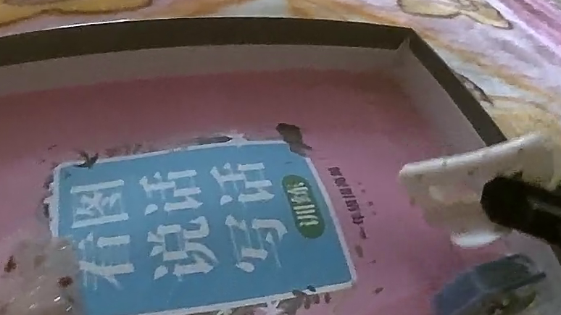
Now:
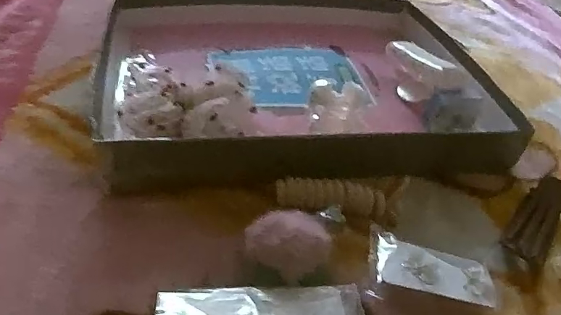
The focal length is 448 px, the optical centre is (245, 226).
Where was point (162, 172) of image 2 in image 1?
out of view
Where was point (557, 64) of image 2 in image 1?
out of view
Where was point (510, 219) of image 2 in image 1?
out of view
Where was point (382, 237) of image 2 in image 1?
out of view
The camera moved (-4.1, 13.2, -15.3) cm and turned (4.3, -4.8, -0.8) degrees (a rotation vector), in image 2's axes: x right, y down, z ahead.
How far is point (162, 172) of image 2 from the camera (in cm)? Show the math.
Match in image 1: out of view, so can't triangulate
Depth by eye ≈ 24.3 cm
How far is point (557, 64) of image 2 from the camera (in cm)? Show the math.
Match in image 1: out of view, so can't triangulate
Depth by eye ≈ 46.1 cm
